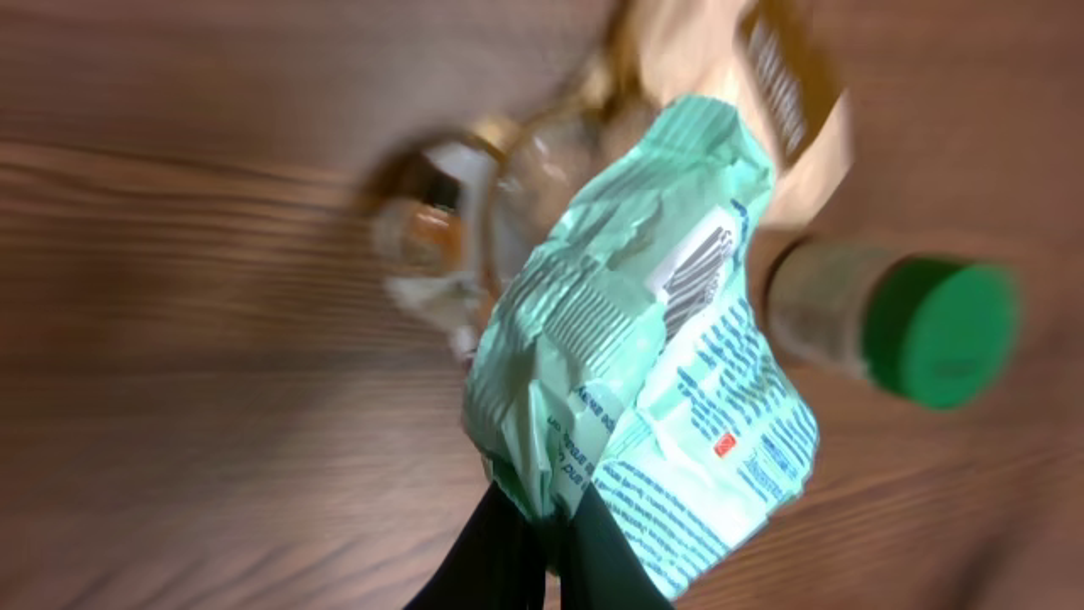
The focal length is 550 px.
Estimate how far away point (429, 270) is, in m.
0.207
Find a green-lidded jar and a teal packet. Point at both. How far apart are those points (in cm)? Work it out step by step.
Green-lidded jar: pixel (886, 314), depth ≈ 23.1 cm
Teal packet: pixel (600, 305), depth ≈ 8.1 cm
Offset in the image plane ≈ 13.7 cm
Depth offset = 23.1 - 8.1 = 15.0 cm
Straight-line distance = √(offset in the image plane² + depth offset²) = √(13.7² + 15.0²) = 20.3 cm
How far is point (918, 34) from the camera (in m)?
0.290
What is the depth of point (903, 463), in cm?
37.7
